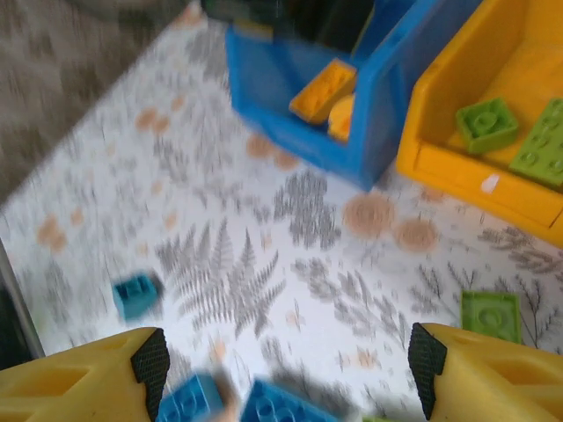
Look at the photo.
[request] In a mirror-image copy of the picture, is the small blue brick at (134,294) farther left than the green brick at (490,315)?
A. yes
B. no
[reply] B. no
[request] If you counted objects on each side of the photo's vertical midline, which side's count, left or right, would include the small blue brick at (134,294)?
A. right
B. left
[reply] B. left
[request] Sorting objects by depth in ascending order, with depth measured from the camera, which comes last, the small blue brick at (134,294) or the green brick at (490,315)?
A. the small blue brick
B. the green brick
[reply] A. the small blue brick
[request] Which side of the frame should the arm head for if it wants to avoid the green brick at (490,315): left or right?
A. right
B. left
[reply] B. left
